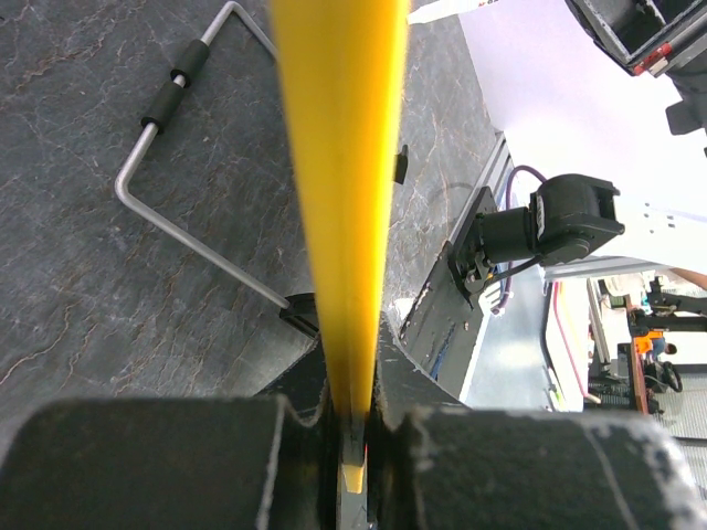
### Please determine how far apart pixel (137, 131) and pixel (455, 205) are. Use mm. Return JSON.
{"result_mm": 388}

### Please determine how far apart pixel (119, 262) and pixel (241, 239) are. Use mm. Return JSON.
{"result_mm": 68}

### Please determine how far apart pixel (518, 203) and pixel (603, 101) are. Use mm. Return JSON.
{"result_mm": 203}

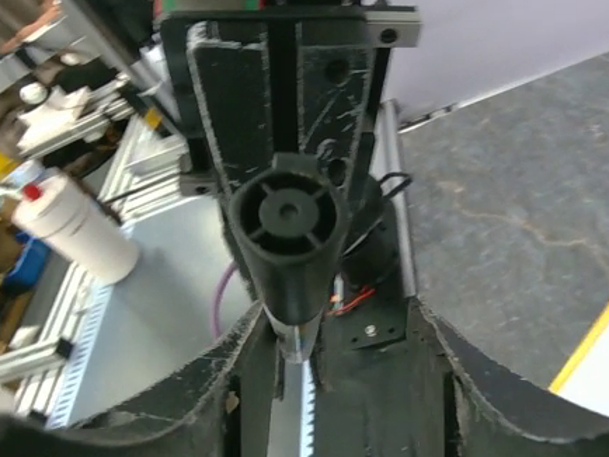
### Please determine how far apart pixel (37, 97) and pixel (336, 360) are. Use mm. Return JSON.
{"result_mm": 1165}

### Please determine how far apart pixel (275, 110) and pixel (526, 346) are. Use mm. Return JSON.
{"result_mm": 389}

### Please determine how far apart pixel (110, 119) and pixel (124, 188) are. Use mm. Return JSON.
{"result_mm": 341}

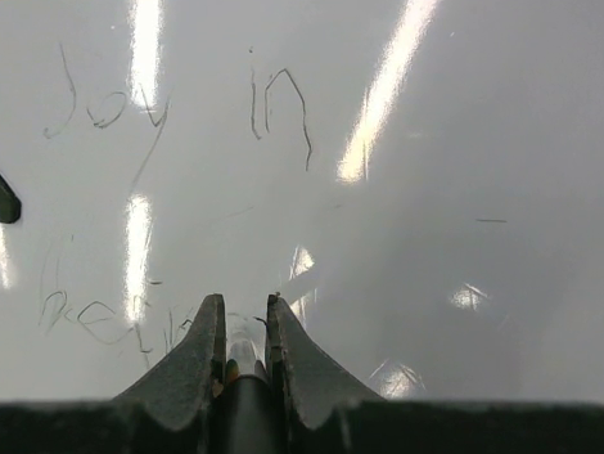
### Please determine how far apart pixel (257, 50) and pixel (557, 207) are. Use mm. Return JSON.
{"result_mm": 142}

### Please determine how far apart pixel (4, 383) and pixel (540, 95) are. Use mm. Return JSON.
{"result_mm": 305}

### Please determine how far apart pixel (116, 333) and pixel (470, 169) are. Use mm. Return JSON.
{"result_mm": 188}

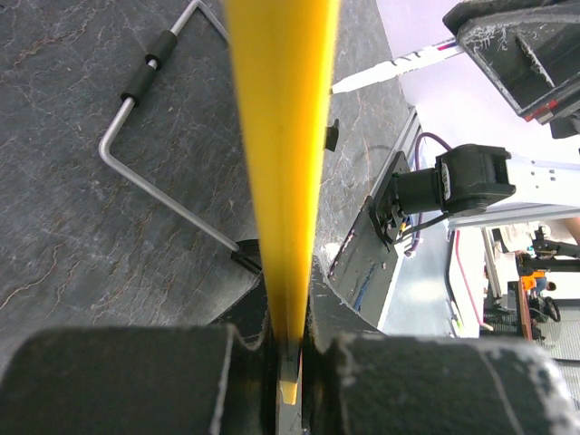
### Please determine how far apart pixel (510, 169) and pixel (367, 274) are. Use mm. Return JSON.
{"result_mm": 225}

### Please determine how far apart pixel (51, 45) and pixel (23, 127) are. Use mm. Return JSON.
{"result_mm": 45}

### Please determine how far apart pixel (372, 169) and pixel (331, 113) are. Use mm. Return JSON.
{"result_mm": 122}

